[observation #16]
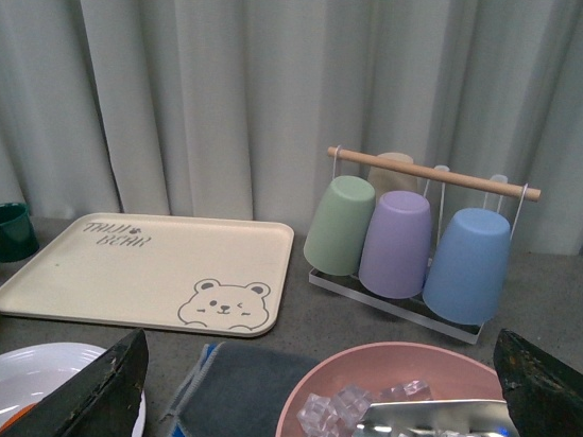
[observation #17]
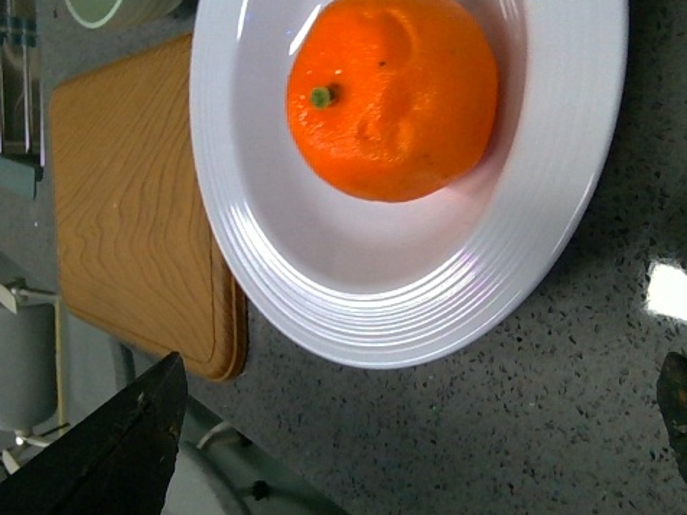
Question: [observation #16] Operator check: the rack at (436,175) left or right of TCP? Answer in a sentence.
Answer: With respect to the fingers, the rack at (436,175) is located on the right.

